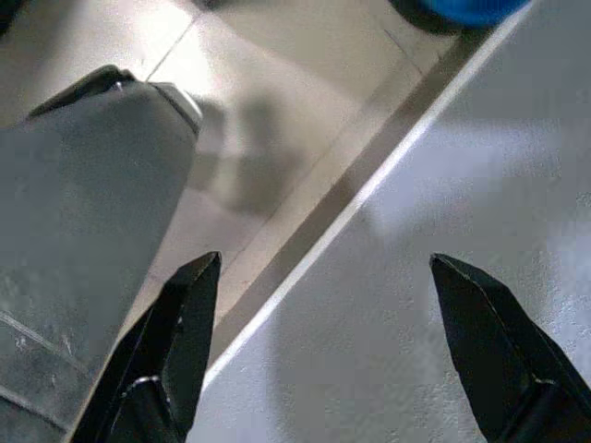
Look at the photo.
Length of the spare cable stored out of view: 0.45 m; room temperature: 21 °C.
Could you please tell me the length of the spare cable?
0.45 m
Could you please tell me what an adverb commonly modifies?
An adverb commonly modifies a verb, an adjective or another adverb.
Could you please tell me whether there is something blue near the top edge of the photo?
Yes, there is.
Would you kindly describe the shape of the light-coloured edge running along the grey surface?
It is a long, straight, narrow strip.
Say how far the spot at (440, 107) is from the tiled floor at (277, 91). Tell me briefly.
Just about 27.0 centimetres.
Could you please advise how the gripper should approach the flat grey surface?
Slowly and gently, avoiding scraping it.
